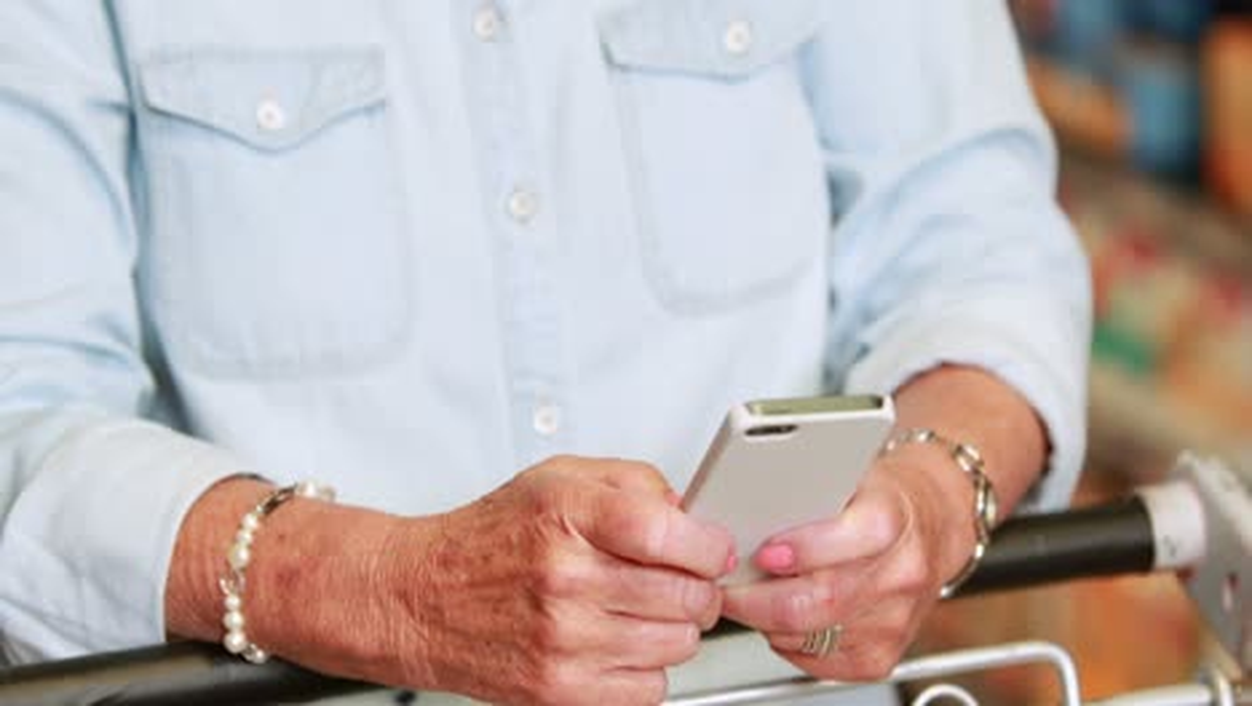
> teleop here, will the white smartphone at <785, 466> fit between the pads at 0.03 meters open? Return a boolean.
false
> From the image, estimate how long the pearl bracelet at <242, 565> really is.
~0.07 meters
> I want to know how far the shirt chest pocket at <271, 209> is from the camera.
~1.45 meters
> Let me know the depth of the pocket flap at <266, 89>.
~1.44 meters
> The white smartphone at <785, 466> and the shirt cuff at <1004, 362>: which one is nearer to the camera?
the white smartphone
